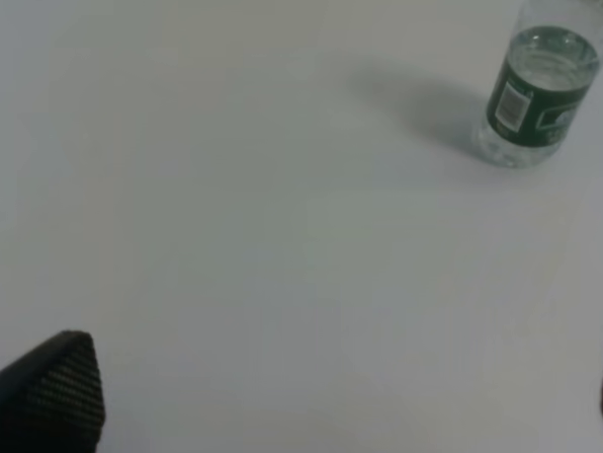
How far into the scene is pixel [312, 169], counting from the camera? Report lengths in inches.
16.6 in.
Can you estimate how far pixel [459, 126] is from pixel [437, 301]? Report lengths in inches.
6.0 in.
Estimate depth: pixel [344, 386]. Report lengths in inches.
12.7 in.
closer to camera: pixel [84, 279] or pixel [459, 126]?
Pixel [84, 279].
